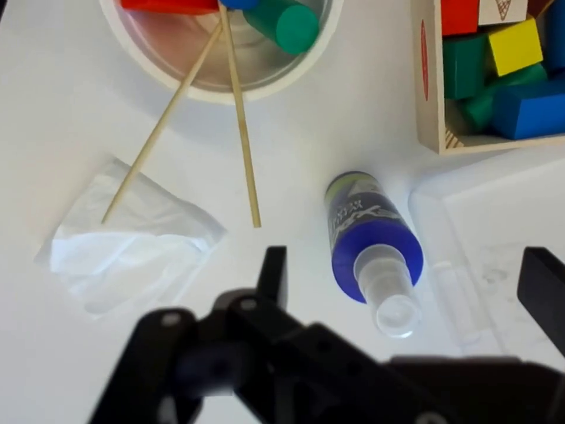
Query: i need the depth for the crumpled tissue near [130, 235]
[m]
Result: It's roughly 0.361 metres from the lens.
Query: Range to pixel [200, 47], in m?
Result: 0.321 metres.
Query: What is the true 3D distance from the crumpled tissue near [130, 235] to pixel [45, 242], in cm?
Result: Estimated: 7.9 centimetres.
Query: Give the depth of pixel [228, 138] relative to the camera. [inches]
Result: Its depth is about 13.9 inches.
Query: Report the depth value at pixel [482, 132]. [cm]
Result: Close to 33.1 centimetres.
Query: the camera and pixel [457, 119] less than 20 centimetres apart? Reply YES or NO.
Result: NO
